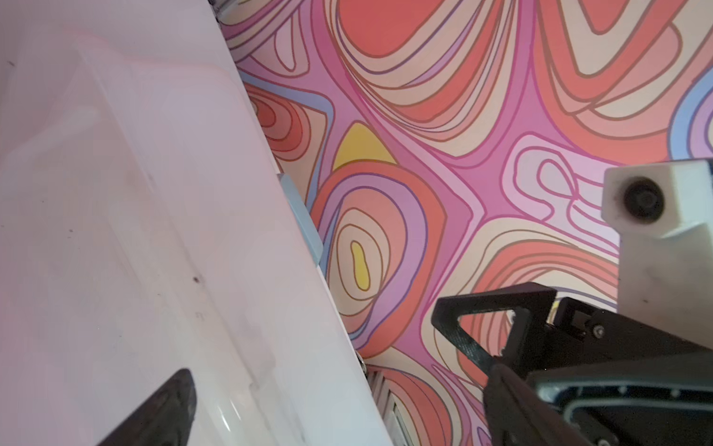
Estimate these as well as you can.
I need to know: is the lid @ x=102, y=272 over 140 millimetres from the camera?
Yes.
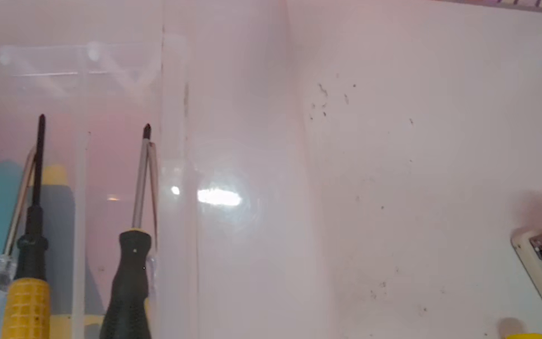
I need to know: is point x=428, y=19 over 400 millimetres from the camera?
Yes.
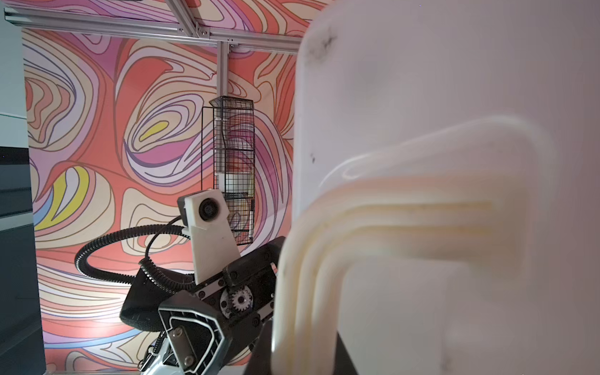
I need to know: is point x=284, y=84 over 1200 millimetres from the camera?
No.
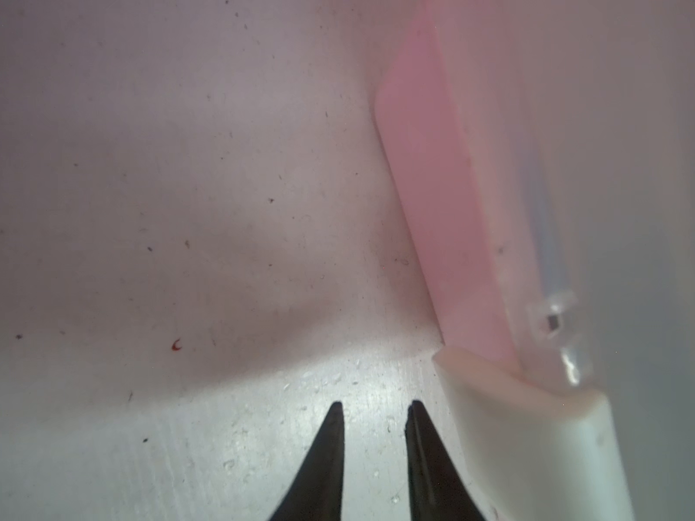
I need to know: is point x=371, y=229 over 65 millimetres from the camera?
Yes.
